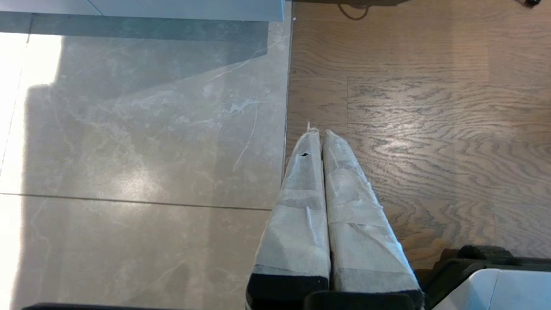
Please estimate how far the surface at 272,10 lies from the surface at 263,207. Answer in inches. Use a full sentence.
The estimated distance from the surface at 263,207 to the surface at 272,10 is 14.8 inches.
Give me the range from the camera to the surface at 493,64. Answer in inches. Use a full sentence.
Measured from the camera, the surface at 493,64 is 26.5 inches away.
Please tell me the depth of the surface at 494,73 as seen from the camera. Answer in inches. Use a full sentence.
The photo places the surface at 494,73 at a depth of 26.3 inches.
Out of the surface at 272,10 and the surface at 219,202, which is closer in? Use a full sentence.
When the surface at 272,10 and the surface at 219,202 are compared by distance to the camera, the closer is the surface at 272,10.
